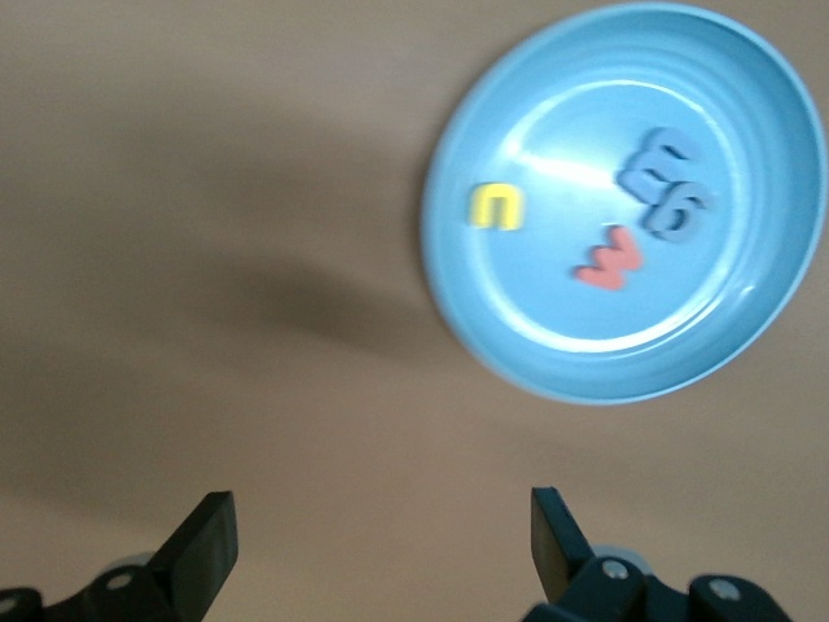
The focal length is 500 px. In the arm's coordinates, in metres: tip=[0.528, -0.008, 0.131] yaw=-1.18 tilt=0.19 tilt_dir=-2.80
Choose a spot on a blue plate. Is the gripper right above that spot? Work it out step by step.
Blue plate: at (518, 350)
Spot straight below the gripper: (398, 346)
Gap right in the picture ≈ 0.068 m
Gap up in the picture ≈ 0.002 m
Picture right, in the arm's axes = (cos(yaw), sin(yaw)) = (cos(-1.18), sin(-1.18)) = (0.381, -0.925)
Picture up, in the arm's axes = (-sin(yaw), cos(yaw)) = (0.925, 0.381)
Move = gap right × picture right + gap up × picture up = 0.068 × (0.381, -0.925) + 0.002 × (0.925, 0.381) = (0.028, -0.062) m
Target = tip + move = (0.528, -0.008) + (0.028, -0.062) = (0.556, -0.070) m
Length of the move = √(0.028² + (-0.062)²) = 0.068 m
Lined up (within 0.02 m)? 0.068 ≥ 0.02, so no
